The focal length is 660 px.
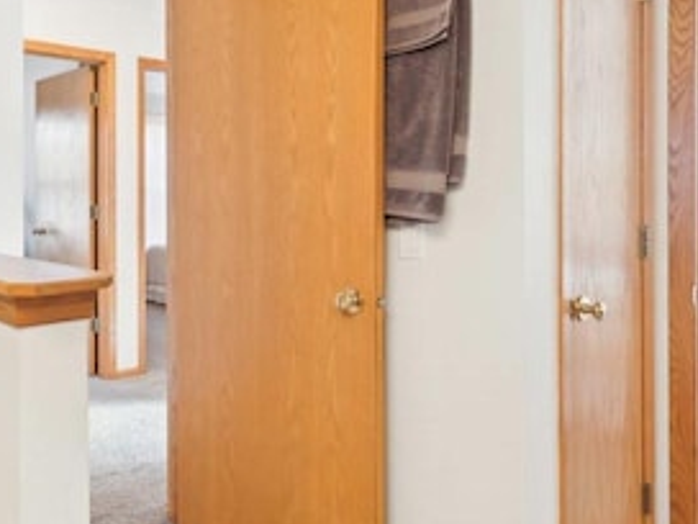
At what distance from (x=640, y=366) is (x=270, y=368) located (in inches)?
42.0

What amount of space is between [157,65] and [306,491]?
3.23 metres

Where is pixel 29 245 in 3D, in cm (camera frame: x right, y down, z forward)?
(-249, -12, 476)

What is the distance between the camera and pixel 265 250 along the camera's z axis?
2024 mm

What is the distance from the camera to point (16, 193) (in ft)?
10.7

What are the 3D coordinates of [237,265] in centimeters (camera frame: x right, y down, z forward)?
(-37, 1, 212)

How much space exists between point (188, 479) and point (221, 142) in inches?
47.2

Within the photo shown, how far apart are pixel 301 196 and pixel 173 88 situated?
2.43 feet

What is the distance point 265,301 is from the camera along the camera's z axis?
2046 millimetres

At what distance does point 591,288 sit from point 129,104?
312cm

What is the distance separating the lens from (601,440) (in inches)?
80.7

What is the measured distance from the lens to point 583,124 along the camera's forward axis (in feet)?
6.26

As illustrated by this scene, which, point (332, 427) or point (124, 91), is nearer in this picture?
point (332, 427)

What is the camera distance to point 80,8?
376 cm

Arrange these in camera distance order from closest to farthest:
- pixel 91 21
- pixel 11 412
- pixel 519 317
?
1. pixel 11 412
2. pixel 519 317
3. pixel 91 21

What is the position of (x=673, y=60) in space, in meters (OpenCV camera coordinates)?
(0.90, -0.60, 2.21)

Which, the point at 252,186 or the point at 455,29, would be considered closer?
the point at 455,29

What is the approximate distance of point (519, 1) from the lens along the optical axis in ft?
5.43

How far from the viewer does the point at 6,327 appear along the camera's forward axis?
98 cm

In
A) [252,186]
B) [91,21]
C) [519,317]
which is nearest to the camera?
[519,317]

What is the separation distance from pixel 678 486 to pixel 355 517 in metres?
1.02

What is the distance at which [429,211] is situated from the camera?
1.77m
